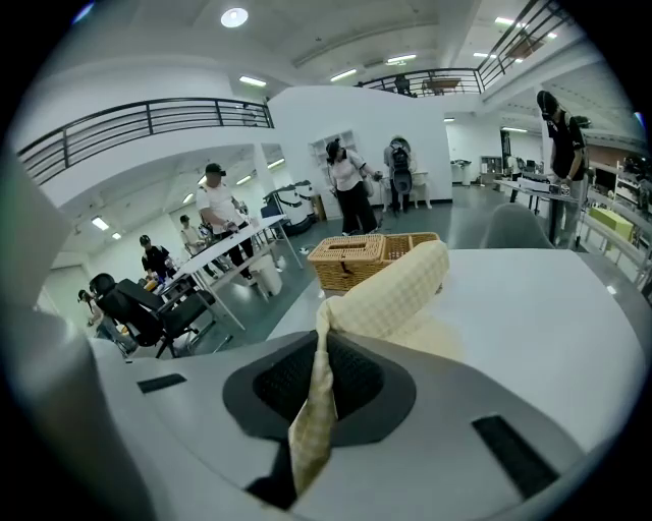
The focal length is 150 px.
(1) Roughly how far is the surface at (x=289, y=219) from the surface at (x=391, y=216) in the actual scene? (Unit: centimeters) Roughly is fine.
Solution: 209
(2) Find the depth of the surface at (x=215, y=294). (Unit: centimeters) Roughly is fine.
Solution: 116
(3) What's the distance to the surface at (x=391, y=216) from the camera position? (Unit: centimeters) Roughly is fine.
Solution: 287
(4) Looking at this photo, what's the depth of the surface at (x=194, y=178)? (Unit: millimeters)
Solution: 3286
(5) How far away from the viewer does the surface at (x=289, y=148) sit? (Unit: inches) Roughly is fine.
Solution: 139
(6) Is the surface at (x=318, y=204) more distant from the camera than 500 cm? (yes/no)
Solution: No.
